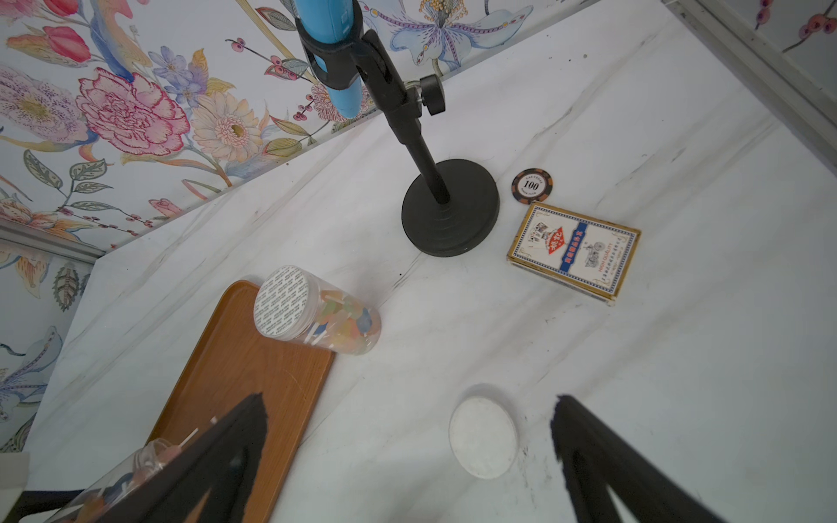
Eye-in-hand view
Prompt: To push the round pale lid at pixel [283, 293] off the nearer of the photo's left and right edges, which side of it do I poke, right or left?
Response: Right

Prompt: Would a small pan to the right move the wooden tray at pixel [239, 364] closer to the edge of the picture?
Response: Yes

